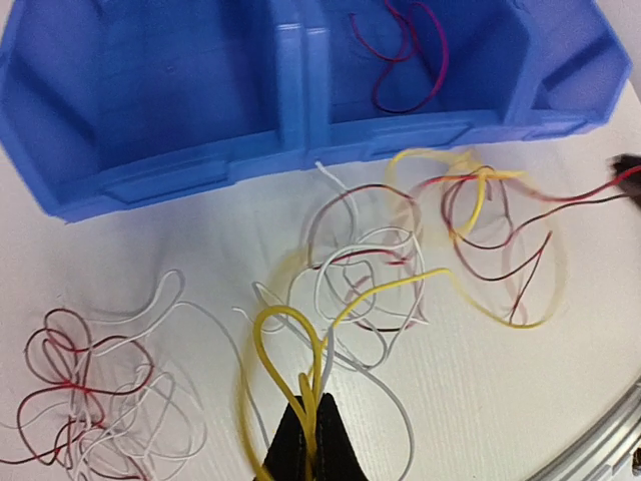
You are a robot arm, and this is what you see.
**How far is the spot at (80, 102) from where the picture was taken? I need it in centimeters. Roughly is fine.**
19 centimeters.

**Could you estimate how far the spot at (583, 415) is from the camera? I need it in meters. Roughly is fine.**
0.24 meters.

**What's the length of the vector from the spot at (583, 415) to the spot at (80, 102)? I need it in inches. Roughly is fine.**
21 inches.

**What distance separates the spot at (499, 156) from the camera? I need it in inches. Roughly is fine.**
10 inches.

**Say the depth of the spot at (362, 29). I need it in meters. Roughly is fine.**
0.26 meters.

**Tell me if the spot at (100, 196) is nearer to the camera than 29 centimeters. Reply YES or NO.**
YES.

